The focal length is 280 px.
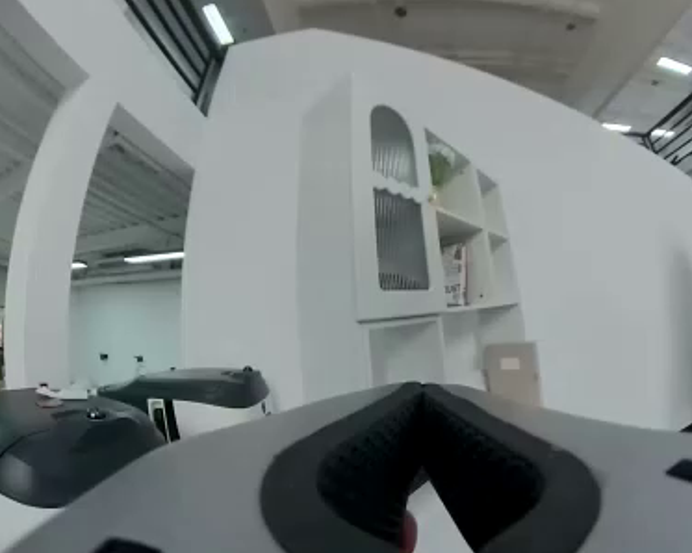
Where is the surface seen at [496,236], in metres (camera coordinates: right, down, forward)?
(0.672, -0.175, 1.132)

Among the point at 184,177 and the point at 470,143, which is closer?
the point at 470,143

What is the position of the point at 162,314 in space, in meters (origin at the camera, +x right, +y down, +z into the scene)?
(-3.299, 0.716, 4.877)

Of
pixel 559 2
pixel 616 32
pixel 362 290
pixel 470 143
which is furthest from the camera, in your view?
pixel 559 2

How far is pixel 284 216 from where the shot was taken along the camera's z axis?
5.420 ft

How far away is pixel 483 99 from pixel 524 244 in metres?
1.12

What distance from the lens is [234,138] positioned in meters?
1.86

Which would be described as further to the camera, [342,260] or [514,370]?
[514,370]

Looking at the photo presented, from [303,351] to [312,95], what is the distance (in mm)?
1825

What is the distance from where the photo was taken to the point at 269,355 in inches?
60.49

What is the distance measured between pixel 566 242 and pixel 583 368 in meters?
0.71

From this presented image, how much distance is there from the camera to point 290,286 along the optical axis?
1.57 m

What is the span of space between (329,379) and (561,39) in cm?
641.2

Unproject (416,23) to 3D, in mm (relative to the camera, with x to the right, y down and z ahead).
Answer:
(960, -4306, 3569)

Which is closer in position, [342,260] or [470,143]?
[342,260]

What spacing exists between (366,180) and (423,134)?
372 mm

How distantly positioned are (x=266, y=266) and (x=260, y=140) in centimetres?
88.2

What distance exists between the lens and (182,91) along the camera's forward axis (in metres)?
1.64

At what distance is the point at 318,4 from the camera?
3.56 metres

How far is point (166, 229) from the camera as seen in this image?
350.6cm

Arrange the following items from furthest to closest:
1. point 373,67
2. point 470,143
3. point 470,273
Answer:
1. point 373,67
2. point 470,143
3. point 470,273

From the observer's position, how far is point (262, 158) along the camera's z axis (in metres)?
1.77

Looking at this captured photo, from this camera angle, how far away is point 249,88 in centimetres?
194.9
